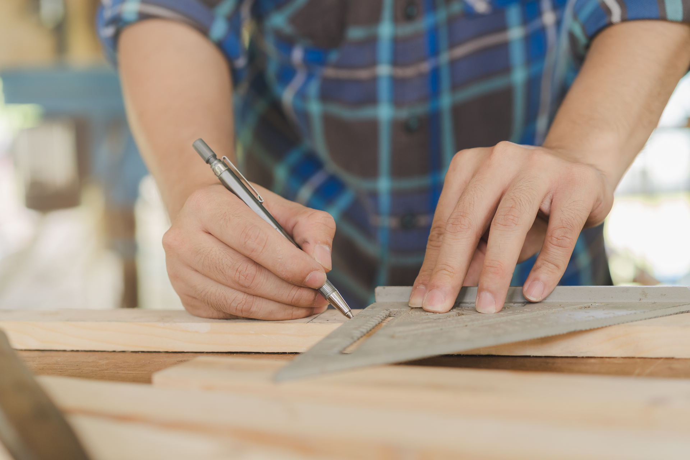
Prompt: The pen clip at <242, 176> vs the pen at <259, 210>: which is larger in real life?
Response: pen

